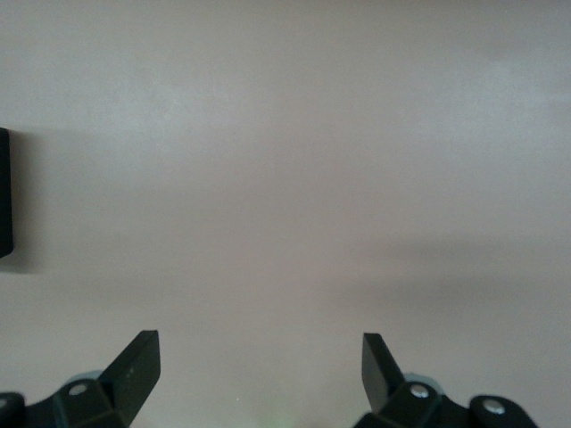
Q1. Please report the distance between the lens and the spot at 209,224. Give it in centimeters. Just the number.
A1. 59.5

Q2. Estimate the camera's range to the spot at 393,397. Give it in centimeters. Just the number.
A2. 10.4

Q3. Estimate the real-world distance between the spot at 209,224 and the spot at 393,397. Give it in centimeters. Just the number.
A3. 52.1

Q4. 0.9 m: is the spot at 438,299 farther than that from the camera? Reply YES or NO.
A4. NO.

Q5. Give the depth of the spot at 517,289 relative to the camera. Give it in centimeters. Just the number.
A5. 60.4

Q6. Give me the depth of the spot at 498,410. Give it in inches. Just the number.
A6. 3.7

